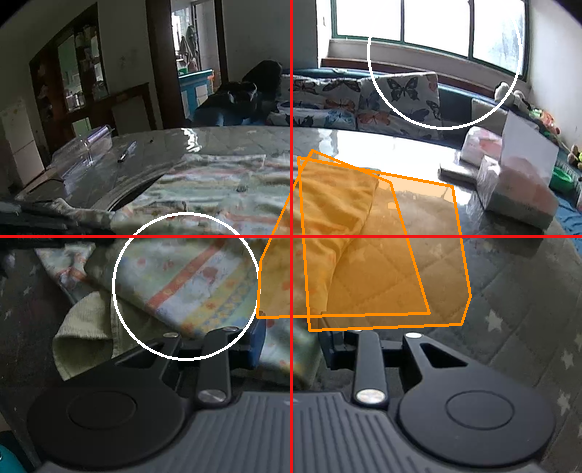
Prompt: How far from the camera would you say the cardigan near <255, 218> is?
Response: 298 mm

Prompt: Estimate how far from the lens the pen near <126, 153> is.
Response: 527 mm

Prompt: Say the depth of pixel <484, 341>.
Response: 167 mm

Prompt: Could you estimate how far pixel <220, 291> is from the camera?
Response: 205 mm

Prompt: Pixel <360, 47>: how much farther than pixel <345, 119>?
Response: 377 mm

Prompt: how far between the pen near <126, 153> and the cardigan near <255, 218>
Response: 464 mm

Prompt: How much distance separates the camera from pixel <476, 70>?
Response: 1683 mm

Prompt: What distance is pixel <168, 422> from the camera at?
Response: 44 mm

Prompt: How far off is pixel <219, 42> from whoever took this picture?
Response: 1749 mm

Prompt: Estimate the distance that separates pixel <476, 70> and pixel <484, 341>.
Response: 2891 mm

